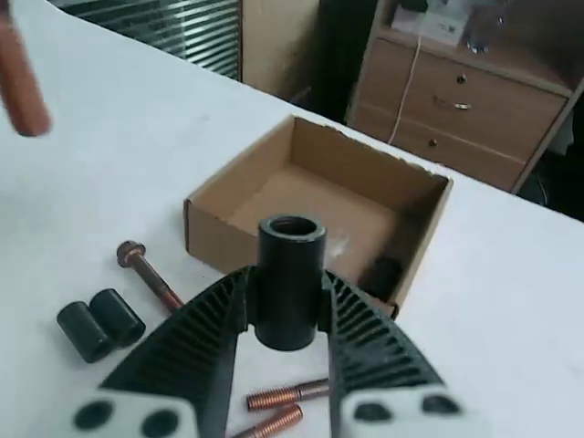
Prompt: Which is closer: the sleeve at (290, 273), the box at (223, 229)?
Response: The sleeve is closest.

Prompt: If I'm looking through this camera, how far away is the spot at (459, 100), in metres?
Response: About 1.017 metres from the camera.

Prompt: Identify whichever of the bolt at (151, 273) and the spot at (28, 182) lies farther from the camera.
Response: That's the spot at (28, 182).

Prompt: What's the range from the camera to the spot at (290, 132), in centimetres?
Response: Roughly 37.4 centimetres from the viewpoint.

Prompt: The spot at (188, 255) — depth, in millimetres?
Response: It's about 305 millimetres away.

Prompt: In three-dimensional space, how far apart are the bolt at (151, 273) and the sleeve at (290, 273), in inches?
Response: About 7.3 inches apart.

